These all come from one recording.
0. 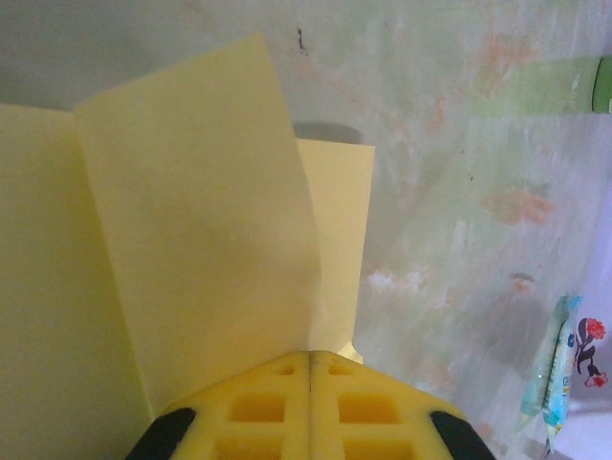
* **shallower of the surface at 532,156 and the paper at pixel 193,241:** paper at pixel 193,241
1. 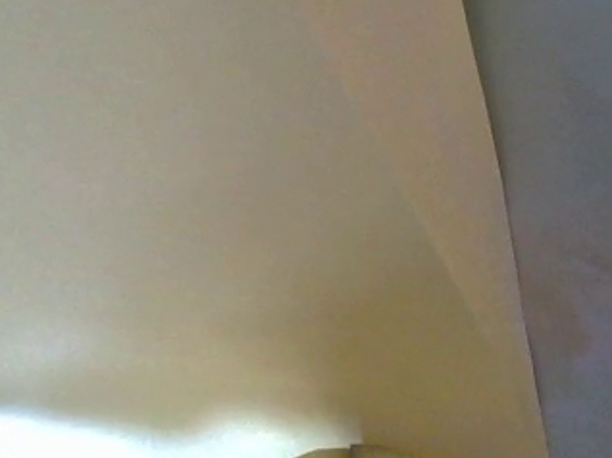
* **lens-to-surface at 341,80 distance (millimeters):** 77
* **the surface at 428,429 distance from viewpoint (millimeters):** 87
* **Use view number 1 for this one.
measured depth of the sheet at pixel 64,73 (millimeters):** 95
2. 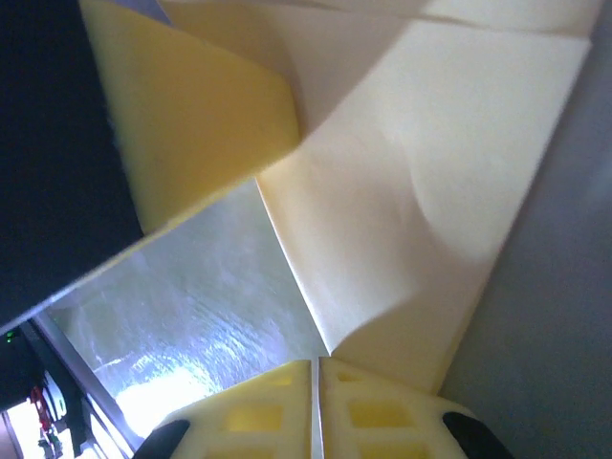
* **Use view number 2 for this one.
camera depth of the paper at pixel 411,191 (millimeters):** 69
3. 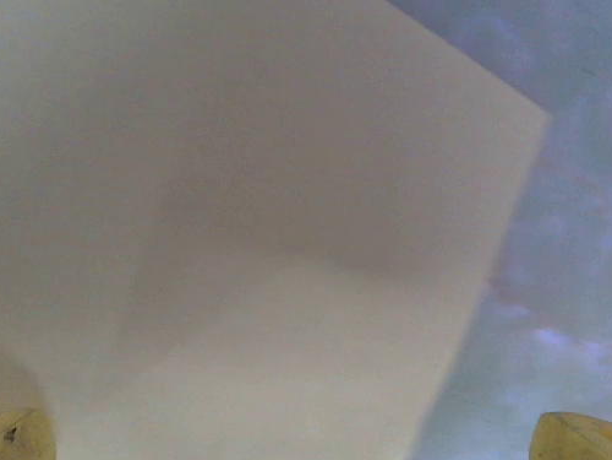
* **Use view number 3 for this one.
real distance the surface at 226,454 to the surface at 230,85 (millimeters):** 85
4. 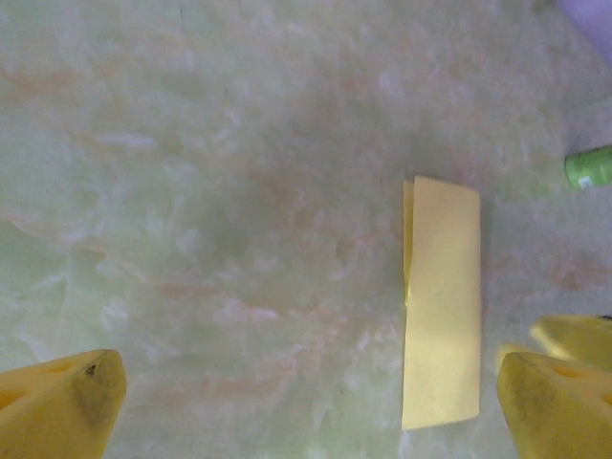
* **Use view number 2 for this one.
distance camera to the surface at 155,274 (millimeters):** 146
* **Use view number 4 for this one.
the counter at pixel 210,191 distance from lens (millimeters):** 221
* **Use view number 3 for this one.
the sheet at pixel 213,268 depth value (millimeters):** 103
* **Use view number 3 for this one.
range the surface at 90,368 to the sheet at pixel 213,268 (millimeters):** 33
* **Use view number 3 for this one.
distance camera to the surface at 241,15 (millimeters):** 95
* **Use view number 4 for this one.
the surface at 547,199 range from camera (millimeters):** 463
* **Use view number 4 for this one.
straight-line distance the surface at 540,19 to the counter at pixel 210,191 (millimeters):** 566
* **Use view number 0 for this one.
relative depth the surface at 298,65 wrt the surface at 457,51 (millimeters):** -50
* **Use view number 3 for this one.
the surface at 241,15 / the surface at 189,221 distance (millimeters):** 42
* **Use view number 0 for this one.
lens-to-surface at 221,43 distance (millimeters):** 64
